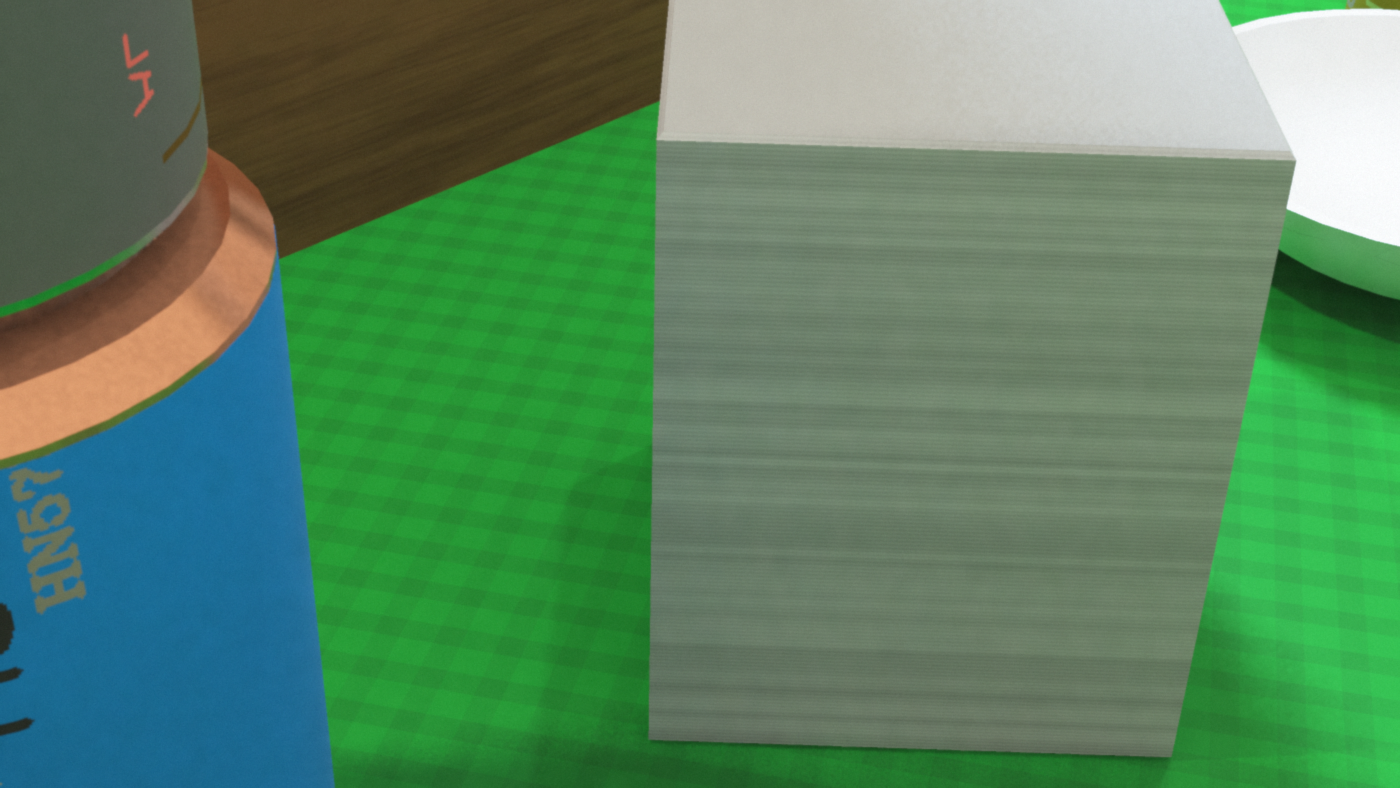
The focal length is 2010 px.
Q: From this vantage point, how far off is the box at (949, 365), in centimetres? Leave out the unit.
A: 25.5
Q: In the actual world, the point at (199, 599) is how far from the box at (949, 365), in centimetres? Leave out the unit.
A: 10.5
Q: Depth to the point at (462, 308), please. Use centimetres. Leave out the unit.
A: 39.2
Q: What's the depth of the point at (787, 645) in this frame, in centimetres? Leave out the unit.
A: 28.2
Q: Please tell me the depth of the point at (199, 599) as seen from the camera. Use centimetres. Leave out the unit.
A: 19.0
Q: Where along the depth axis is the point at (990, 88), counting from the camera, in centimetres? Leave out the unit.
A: 25.1
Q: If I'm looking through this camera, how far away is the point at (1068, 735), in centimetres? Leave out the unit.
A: 29.0
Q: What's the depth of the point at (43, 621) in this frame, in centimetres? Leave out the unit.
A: 17.8
